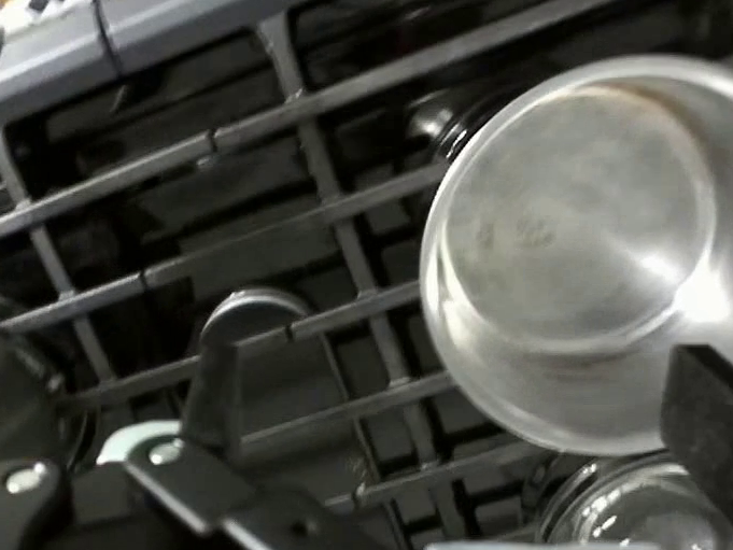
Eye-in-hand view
camera-to-surface at column 409, row 175 distance (inches) ... 15
measured depth of the surface at column 720, row 4 (inches) ... 16
the surface at column 111, row 377 distance from the surface at column 611, row 124 (inches) ... 11
estimated depth of the surface at column 109, row 296 (inches) ... 16
